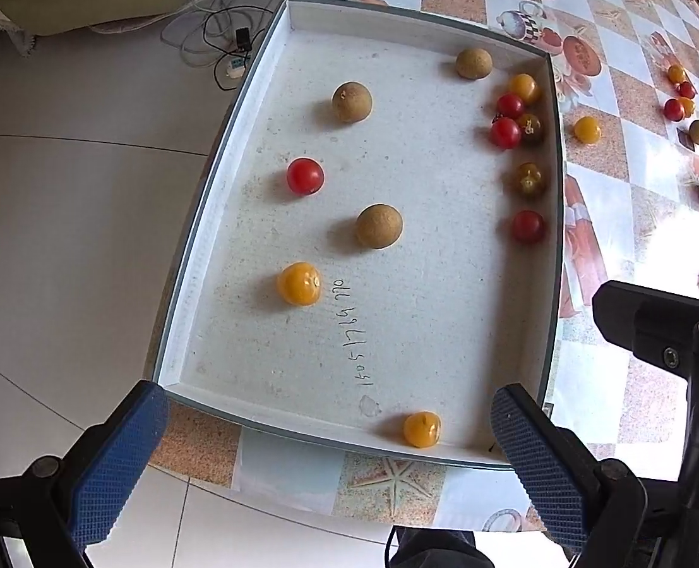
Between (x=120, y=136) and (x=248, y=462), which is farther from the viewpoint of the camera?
(x=120, y=136)

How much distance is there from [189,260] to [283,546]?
783mm

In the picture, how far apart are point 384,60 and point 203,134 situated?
30.06 inches

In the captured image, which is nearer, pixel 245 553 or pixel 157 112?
pixel 245 553

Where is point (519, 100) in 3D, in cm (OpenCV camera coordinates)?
(12.5, -13.1, 24.0)

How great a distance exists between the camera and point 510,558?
69.9cm

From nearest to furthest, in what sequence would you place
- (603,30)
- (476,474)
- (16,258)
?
(476,474)
(603,30)
(16,258)

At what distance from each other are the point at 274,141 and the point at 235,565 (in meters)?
0.901

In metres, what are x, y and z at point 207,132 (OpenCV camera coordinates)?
(-0.355, -0.380, 0.882)

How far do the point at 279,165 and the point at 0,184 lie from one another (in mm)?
1327

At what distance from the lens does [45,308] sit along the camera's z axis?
0.812 m

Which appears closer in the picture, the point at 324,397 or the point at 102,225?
the point at 324,397

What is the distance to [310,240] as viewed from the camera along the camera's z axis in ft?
0.766

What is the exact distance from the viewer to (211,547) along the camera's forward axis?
2.333 ft

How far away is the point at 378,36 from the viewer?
263mm

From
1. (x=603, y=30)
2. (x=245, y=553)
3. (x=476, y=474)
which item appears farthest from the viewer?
(x=245, y=553)

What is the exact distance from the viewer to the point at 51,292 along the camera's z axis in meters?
0.818

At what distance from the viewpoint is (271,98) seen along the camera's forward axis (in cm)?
25.5

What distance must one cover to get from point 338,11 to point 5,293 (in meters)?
1.191

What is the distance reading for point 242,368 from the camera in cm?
22.1

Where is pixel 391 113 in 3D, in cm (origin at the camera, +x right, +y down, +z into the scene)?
(3.0, -11.8, 25.2)

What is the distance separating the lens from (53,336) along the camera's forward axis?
0.799 metres

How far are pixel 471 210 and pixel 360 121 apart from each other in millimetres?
96
